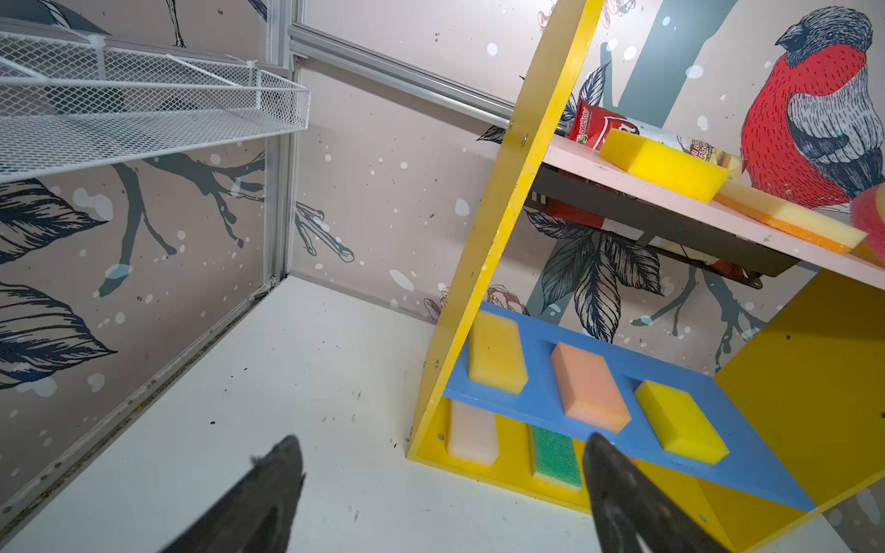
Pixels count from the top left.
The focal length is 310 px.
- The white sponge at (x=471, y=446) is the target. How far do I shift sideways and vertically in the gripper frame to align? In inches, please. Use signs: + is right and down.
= 1.9, 12.3
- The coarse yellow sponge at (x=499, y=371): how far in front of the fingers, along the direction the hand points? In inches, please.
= 8.9
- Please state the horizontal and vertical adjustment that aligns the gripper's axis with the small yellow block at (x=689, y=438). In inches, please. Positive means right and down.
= 12.0, 9.9
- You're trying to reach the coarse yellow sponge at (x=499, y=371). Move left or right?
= right
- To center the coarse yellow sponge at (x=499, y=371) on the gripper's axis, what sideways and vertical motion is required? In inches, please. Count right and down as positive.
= 3.0, 7.3
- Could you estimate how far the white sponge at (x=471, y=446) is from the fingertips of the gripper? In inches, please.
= 15.3
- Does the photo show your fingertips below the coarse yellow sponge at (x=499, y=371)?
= yes
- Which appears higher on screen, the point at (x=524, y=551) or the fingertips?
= the fingertips
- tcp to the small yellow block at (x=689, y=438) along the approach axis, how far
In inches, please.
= 7.3
